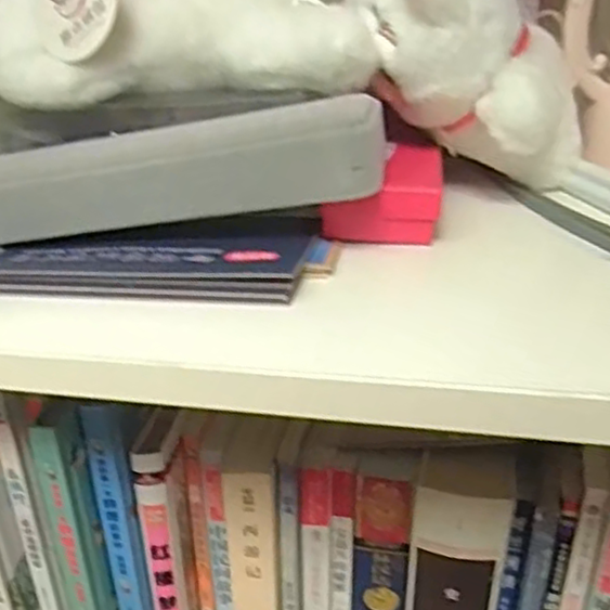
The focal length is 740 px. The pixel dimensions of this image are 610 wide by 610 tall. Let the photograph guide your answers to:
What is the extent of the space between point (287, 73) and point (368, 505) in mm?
255

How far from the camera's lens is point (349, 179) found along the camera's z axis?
321mm

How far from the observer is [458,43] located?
353 mm

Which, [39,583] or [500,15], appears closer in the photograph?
[500,15]

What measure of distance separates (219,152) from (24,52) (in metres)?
0.127

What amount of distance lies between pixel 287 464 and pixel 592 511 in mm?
167

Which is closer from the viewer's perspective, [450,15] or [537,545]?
[450,15]

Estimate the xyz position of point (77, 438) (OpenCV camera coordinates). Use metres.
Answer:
(-0.122, 0.071, 0.381)

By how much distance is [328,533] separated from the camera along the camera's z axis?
478 millimetres

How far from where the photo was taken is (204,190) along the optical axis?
0.330 m

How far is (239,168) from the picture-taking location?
1.060 ft

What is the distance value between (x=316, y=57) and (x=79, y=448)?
0.739ft

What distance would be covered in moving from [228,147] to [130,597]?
28.2cm

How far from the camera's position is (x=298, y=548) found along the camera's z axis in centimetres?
46.6

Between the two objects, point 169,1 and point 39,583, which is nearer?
point 169,1

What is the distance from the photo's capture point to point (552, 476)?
433 mm

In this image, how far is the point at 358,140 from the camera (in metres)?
0.316

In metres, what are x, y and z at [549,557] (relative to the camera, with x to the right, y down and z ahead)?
(0.140, 0.145, 0.428)

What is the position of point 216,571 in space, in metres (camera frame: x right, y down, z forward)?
(-0.060, 0.181, 0.482)

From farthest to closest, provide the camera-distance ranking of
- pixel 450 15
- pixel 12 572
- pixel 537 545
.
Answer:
pixel 537 545
pixel 12 572
pixel 450 15

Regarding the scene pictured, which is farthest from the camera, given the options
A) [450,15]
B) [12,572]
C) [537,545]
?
[537,545]

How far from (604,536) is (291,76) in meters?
0.286

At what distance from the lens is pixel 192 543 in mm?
477
